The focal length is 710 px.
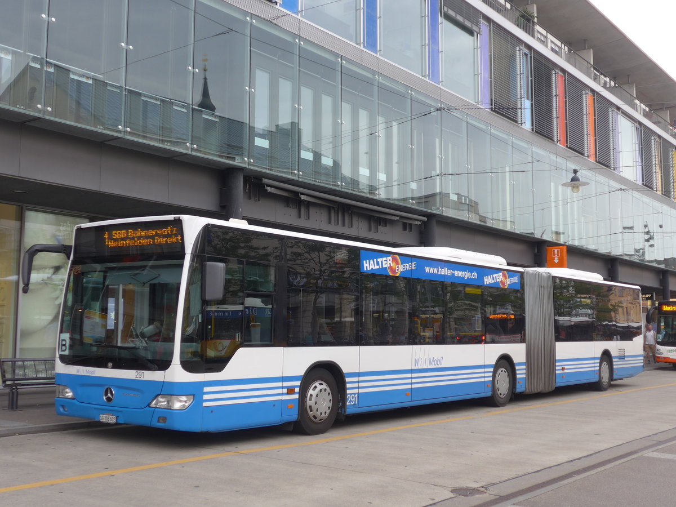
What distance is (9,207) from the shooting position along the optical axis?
16062mm

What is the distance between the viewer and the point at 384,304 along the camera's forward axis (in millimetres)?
12156

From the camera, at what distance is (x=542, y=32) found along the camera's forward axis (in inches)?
1337

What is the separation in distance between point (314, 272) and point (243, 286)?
5.06 ft

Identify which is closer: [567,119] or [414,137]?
[414,137]

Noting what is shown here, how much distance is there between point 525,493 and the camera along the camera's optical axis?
7.13m

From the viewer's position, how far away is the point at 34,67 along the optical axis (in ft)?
42.4

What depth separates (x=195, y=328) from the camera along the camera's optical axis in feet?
29.0

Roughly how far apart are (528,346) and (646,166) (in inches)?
1262

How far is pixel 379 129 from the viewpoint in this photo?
854 inches

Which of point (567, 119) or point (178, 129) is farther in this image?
point (567, 119)

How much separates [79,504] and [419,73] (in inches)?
822

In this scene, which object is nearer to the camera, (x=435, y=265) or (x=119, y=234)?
(x=119, y=234)

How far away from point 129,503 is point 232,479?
134cm

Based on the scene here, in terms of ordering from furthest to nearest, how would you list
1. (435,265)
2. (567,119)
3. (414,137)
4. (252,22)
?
(567,119)
(414,137)
(252,22)
(435,265)

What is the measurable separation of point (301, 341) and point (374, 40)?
1465 cm

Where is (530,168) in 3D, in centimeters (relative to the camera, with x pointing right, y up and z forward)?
(829, 365, 3050)

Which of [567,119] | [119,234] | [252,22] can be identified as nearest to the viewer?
[119,234]

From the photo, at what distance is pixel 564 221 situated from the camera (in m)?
32.8

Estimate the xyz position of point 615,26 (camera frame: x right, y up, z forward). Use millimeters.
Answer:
(15373, 12563, 39219)

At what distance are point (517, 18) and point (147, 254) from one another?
26.8m

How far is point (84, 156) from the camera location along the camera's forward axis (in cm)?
1413

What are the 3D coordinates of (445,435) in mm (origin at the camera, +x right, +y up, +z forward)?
(1678, -2834, 11008)
